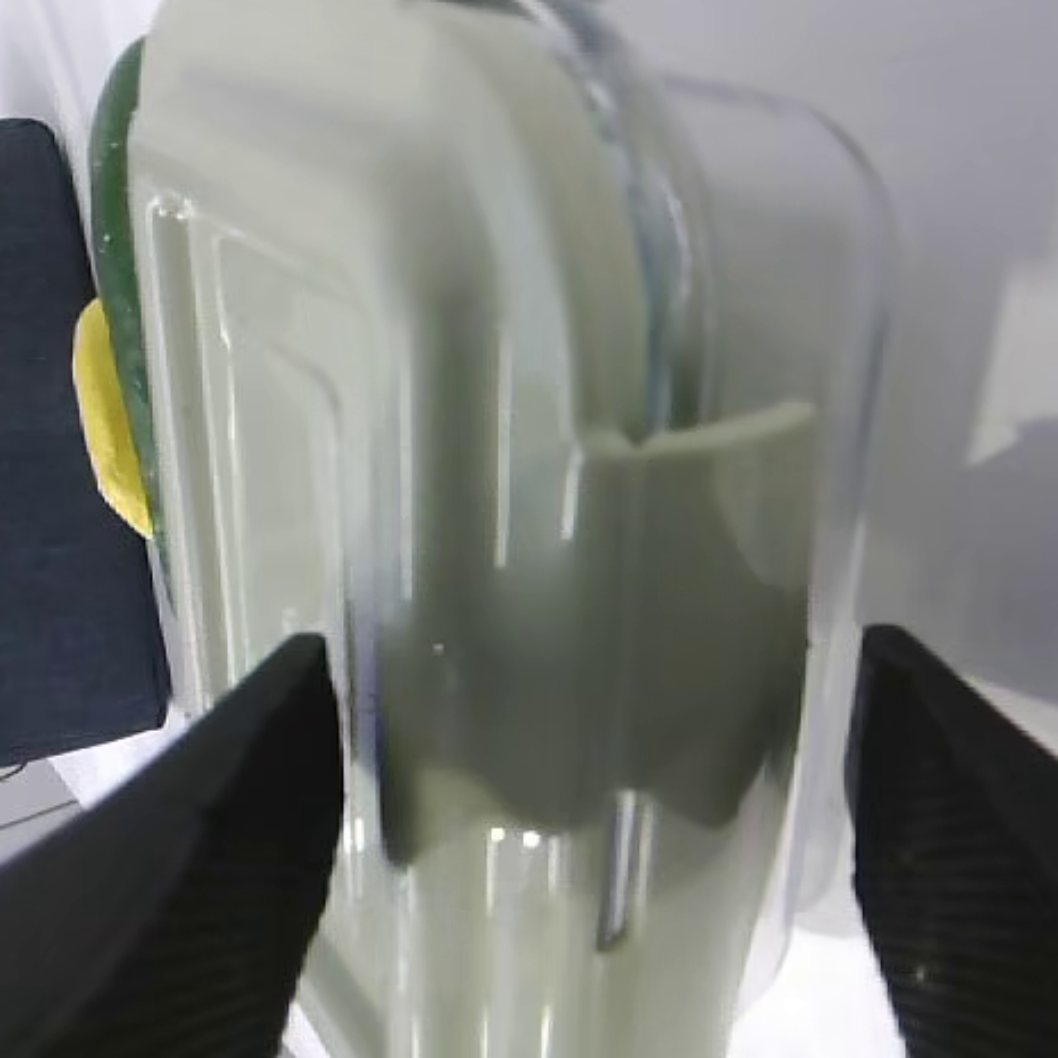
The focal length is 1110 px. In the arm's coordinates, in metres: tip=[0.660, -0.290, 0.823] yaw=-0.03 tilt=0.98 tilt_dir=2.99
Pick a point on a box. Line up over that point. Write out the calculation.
Box: pixel (503, 401)
Where the gripper would land: (585, 705)
Gap right in the picture ~ 0.012 m (measured parallel to the ground, though from here the point appears left of the landing spot)
Gap up in the picture ~ 0.039 m
Picture right, in the arm's axes = (cos(yaw), sin(yaw)) = (cos(-0.03), sin(-0.03)) = (1.000, -0.030)
Picture up, in the arm's axes = (-sin(yaw), cos(yaw)) = (0.030, 1.000)
Move = gap right * picture right + gap up * picture up = 0.012 * (1.000, -0.030) + 0.039 * (0.030, 1.000) = (0.013, 0.039) m
Target = tip + move = (0.660, -0.290) + (0.013, 0.039) = (0.673, -0.251) m
Distance to move = sqrt(0.013**2 + 0.039**2) = 0.041 m
Lined up already (within 0.02 m)? 0.041 >= 0.02, so no
